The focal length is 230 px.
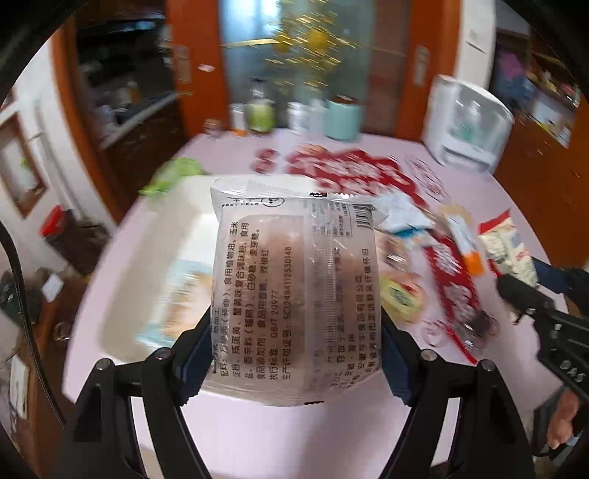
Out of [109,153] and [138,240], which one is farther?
[109,153]

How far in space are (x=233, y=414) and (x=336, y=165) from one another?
550mm

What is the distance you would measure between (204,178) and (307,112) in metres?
0.416

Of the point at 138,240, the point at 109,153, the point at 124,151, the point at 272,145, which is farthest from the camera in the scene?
the point at 124,151

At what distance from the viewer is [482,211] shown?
17.48 inches

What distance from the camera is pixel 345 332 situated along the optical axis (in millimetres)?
86

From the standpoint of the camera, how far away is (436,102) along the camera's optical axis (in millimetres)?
500

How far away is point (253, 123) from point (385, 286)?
1.990 feet

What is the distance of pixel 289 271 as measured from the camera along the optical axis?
0.093m

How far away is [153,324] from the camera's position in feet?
0.859

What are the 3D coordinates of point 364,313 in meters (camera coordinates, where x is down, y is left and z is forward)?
(0.027, -0.030, 0.089)

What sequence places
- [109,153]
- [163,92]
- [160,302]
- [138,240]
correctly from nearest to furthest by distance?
1. [160,302]
2. [138,240]
3. [109,153]
4. [163,92]

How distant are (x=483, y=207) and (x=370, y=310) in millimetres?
628

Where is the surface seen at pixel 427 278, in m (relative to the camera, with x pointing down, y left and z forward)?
(0.047, -0.223, 0.327)

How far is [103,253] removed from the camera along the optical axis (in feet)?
3.522

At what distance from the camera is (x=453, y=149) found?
20.06 inches

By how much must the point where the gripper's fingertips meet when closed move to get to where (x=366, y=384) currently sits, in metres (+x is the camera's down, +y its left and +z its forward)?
(0.130, -0.090, 0.101)

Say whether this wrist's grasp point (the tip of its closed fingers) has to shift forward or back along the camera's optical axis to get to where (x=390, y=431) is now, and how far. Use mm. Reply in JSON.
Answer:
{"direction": "forward", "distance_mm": 57}

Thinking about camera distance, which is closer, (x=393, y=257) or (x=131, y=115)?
(x=393, y=257)

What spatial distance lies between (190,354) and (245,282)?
0.037 metres

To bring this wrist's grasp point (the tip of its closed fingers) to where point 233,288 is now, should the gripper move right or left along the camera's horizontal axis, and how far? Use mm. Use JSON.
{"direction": "left", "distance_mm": 24}

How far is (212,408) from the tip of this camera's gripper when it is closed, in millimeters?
202

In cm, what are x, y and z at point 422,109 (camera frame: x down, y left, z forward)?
(-49.4, -45.8, 59.0)

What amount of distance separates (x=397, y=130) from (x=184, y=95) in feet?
2.609

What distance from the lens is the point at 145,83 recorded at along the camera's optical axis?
1316 mm

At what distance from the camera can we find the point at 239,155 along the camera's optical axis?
22.71 inches

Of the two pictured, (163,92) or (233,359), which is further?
(163,92)
